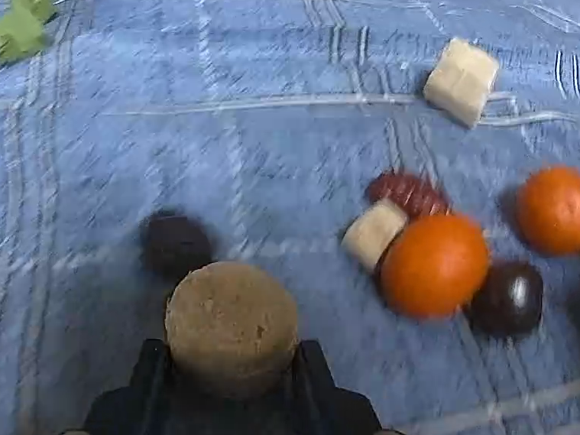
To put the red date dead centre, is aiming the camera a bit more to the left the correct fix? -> no
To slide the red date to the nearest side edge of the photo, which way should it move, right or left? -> right
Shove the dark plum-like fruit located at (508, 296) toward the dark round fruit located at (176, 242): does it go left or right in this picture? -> left
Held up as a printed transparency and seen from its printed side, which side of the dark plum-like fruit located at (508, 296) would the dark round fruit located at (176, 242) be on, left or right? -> left
